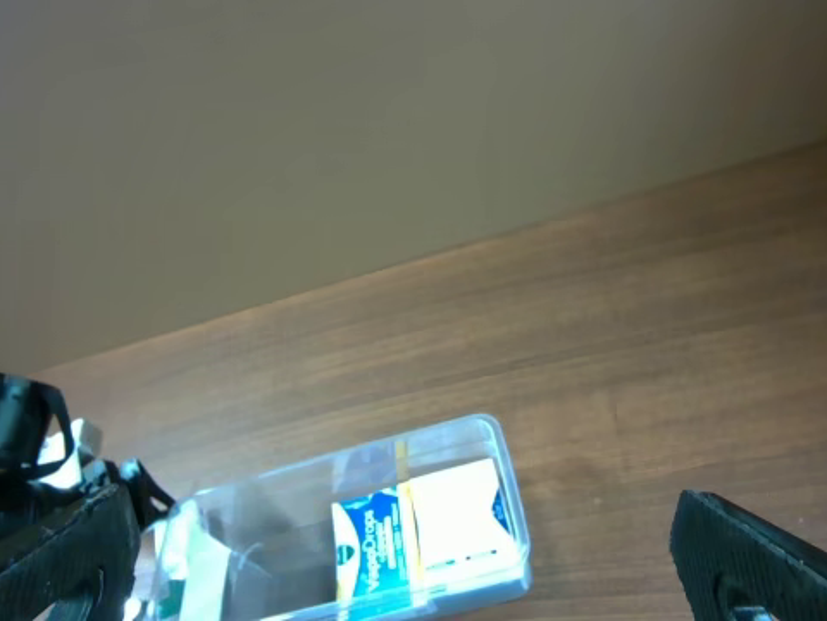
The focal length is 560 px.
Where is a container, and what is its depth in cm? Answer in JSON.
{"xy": [248, 554], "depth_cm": 57.1}
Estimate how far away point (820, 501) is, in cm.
43.9
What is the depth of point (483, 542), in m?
0.459
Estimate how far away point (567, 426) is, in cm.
55.4
